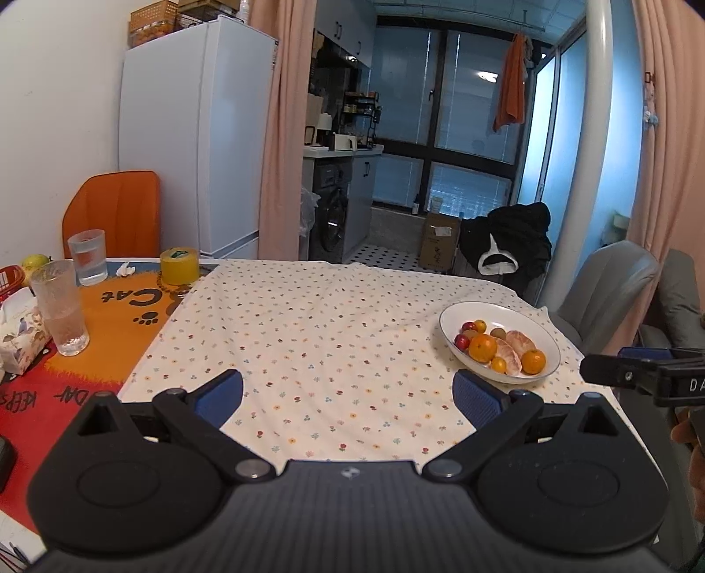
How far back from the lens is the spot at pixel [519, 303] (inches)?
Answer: 25.9 in
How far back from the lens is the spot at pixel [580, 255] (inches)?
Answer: 46.9 in
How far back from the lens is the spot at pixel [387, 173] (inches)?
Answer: 114.4 in
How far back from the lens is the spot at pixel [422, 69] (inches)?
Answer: 94.1 in
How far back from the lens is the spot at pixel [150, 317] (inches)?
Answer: 18.2 in
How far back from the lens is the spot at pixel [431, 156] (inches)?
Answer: 105.5 in
